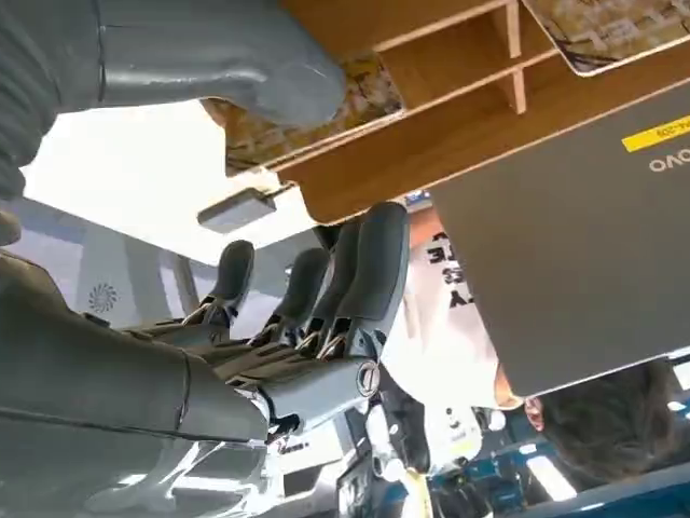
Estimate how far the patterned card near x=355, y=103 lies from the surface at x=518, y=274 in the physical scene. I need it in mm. 231 mm
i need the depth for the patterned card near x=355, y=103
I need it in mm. 137 mm
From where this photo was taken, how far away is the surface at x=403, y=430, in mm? 2104 mm
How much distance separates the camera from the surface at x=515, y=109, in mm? 188 mm
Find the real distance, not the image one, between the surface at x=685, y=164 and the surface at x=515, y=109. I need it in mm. 218 mm
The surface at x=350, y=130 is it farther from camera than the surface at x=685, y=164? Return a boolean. False
